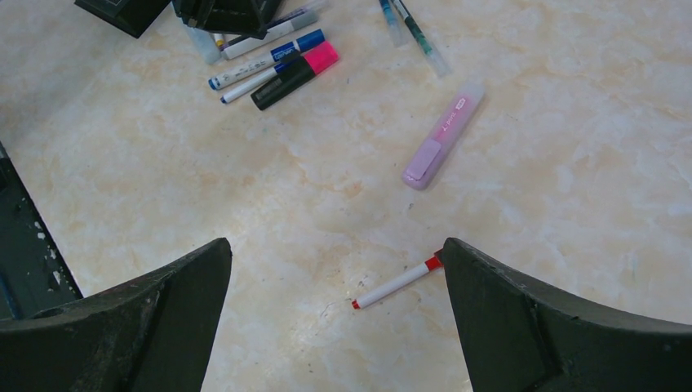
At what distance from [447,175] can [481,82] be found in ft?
0.344

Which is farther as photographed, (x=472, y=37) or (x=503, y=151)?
(x=472, y=37)

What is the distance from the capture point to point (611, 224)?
11.29 inches

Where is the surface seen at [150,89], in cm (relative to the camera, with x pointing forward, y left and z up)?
(44.1, 24.7, 13.7)

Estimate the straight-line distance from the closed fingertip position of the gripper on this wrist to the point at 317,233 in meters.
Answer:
0.189

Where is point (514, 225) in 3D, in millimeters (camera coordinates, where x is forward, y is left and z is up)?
(302, -145, -24)

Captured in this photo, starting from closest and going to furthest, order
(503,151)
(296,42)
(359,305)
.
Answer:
(359,305)
(503,151)
(296,42)

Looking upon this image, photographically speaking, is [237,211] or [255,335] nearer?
[255,335]

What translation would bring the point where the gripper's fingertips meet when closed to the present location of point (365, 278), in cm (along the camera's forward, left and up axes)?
(16.4, -2.1, -5.1)

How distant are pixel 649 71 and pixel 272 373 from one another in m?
0.436

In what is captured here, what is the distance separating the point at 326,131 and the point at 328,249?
12.4 cm

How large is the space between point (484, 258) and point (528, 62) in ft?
1.012

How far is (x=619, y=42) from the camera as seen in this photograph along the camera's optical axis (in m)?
0.335

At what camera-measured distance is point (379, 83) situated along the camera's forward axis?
1.230 ft

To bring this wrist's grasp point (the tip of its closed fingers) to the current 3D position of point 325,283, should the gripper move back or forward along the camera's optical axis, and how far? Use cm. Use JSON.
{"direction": "forward", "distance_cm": 17.0}

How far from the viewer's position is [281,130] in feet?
1.251

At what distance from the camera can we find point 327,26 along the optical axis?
1.359ft

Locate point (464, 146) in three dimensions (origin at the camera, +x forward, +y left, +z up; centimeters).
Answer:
(33.4, -11.2, 4.9)

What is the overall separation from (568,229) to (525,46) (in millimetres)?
190

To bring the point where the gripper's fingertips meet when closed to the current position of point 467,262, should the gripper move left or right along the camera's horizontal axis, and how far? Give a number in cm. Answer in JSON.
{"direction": "right", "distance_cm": 4.6}

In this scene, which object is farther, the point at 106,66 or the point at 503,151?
the point at 106,66

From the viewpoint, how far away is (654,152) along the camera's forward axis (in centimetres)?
29.8

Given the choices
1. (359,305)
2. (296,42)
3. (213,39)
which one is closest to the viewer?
(359,305)

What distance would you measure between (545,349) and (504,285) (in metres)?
0.022

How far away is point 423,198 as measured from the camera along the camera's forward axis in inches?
12.83

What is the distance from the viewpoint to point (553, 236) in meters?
0.293

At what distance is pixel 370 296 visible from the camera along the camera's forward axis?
30.1 cm
